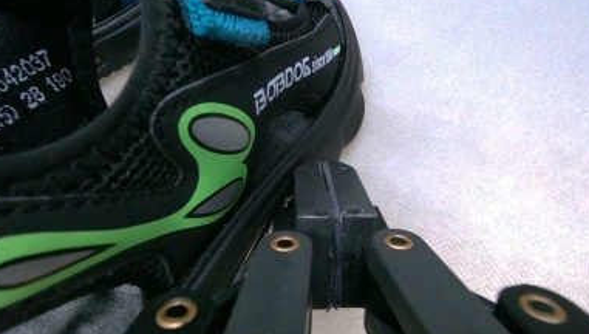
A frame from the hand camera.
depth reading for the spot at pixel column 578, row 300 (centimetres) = 9.2
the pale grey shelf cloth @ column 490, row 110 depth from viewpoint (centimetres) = 12.3
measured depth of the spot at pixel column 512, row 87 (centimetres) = 12.6
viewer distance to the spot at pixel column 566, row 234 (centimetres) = 10.0
